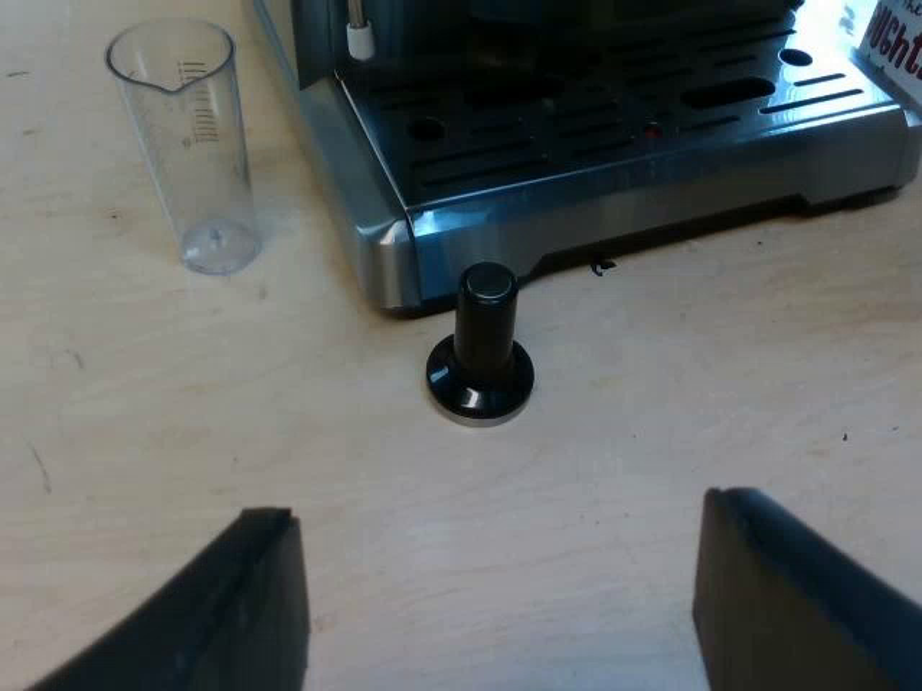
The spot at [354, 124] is 0.055 m above the work surface.
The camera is 0.318 m above the work surface.
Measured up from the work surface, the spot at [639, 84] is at 0.055 m.
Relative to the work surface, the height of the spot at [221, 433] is 0.000 m.
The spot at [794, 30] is 0.057 m above the work surface.
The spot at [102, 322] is 0.000 m above the work surface.
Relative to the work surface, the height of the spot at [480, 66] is 0.056 m.
